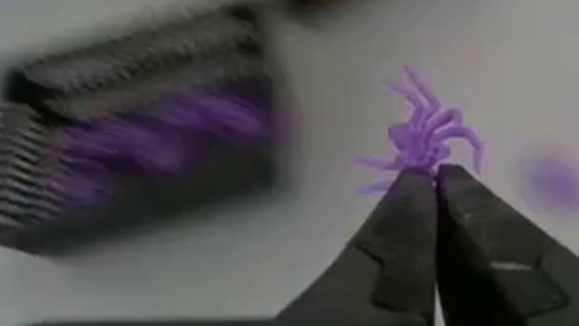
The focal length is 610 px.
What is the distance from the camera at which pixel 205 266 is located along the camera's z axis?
31.3 centimetres

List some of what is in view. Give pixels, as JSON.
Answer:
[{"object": "purple spider", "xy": [420, 135]}]

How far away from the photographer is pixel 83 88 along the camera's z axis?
14.47 inches

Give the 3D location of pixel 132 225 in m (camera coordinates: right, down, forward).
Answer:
(-0.080, 0.031, 0.332)

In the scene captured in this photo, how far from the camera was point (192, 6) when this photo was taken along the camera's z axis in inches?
16.73

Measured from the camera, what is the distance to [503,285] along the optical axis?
65 millimetres

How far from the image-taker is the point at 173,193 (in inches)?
12.56

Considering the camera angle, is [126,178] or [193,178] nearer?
[193,178]

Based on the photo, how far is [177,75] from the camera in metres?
0.367

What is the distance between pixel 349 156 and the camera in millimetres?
323

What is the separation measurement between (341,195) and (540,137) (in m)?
0.106

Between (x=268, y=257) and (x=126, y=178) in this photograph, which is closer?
(x=268, y=257)

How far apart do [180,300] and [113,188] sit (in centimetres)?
6.4

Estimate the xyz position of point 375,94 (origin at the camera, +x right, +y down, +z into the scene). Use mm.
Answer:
(50, -39, 342)

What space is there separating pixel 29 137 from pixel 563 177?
0.277 metres

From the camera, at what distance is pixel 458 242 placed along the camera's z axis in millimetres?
81

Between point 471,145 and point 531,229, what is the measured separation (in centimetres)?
23.8

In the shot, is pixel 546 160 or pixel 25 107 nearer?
pixel 546 160
